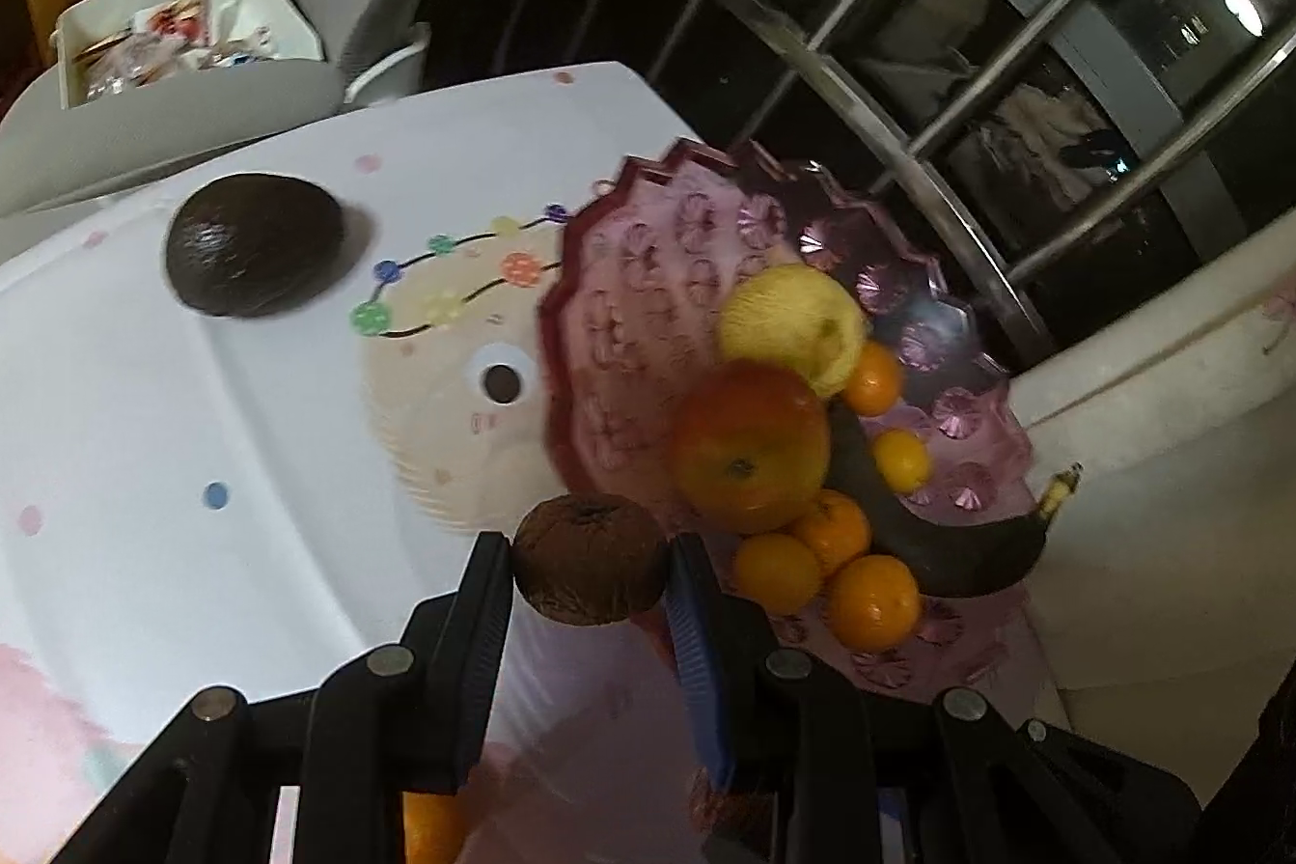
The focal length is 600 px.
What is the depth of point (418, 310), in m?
0.254
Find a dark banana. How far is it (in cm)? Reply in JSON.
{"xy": [941, 549], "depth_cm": 23.0}
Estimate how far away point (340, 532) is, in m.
0.207
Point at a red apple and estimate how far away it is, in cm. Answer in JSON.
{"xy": [750, 445], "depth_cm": 21.5}
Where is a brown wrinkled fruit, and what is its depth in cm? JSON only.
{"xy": [589, 564], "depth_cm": 10.9}
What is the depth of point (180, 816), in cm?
4.4
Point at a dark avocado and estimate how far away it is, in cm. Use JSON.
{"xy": [253, 257], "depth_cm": 19.5}
